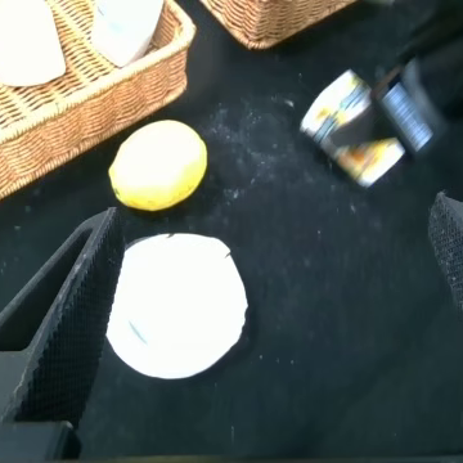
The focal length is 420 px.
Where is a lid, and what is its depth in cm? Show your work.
Position in the image: (176, 306)
Opposite edges: (165, 378), (194, 234)
Span in the image = √((194 - 165)² + (378 - 234)²) = 147 px
True span ≈ 10.6 cm
Distance = focal length × true span / span in the image = 420 × 10.6 / 147 = 30.3 cm
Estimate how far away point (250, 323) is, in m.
0.328
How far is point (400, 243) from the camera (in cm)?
38.3
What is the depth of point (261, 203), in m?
0.373
